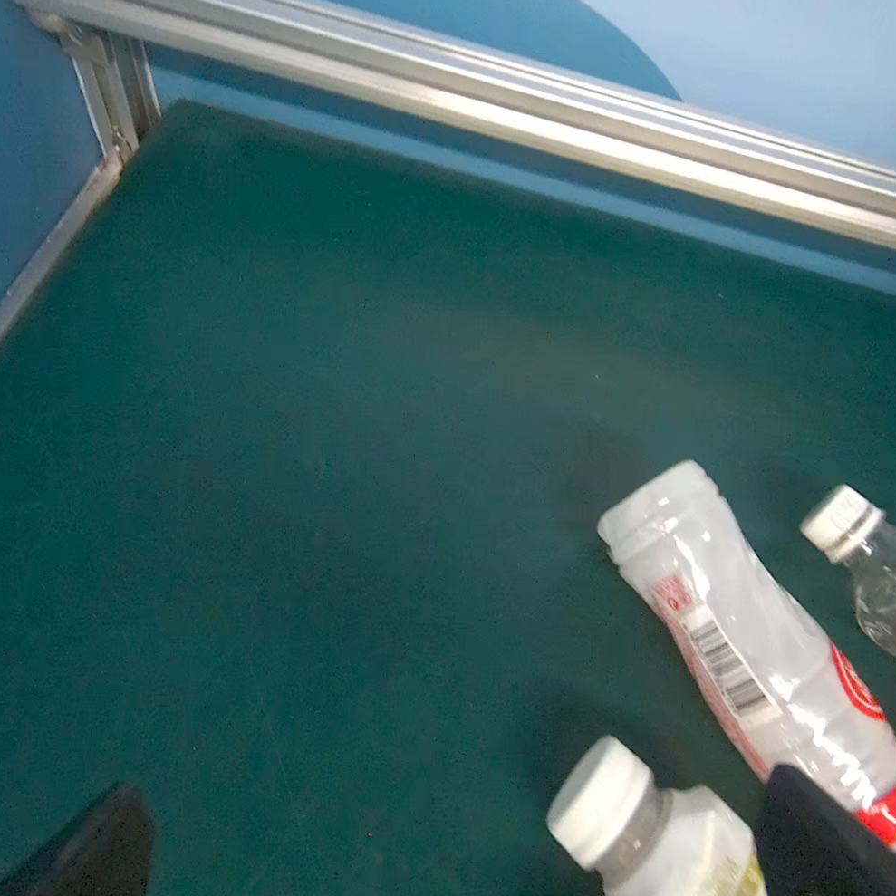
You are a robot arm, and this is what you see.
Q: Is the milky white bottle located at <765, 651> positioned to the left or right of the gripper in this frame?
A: right
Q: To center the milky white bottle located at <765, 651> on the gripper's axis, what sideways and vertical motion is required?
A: right 12.3 centimeters, down 8.6 centimeters
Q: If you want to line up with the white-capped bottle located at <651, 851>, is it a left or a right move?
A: right
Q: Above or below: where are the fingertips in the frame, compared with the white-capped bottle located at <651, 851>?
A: above
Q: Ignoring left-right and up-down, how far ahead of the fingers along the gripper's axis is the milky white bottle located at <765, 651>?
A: 11.0 centimeters
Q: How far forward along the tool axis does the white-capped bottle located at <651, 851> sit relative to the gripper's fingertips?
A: 5.8 centimeters
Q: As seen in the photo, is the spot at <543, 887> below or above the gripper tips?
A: below
